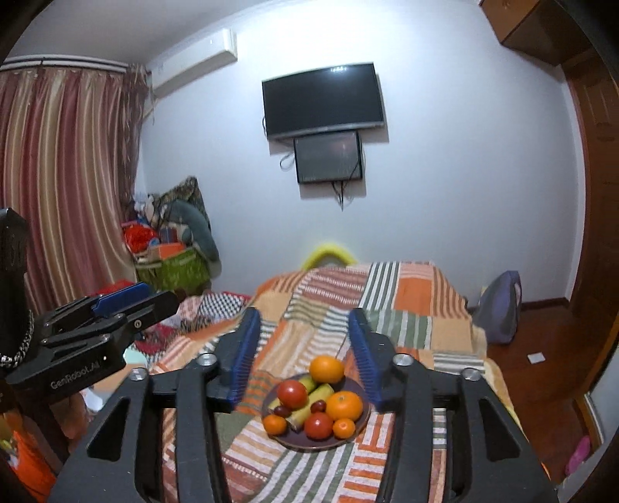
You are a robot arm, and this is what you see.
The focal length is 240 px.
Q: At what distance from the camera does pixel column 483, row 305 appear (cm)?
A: 118.6
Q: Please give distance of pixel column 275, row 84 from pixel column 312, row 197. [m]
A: 0.796
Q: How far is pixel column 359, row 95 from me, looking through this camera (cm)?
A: 113.2
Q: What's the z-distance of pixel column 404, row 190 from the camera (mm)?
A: 1301
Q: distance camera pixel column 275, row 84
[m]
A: 1.227
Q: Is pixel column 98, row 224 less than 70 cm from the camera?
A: no
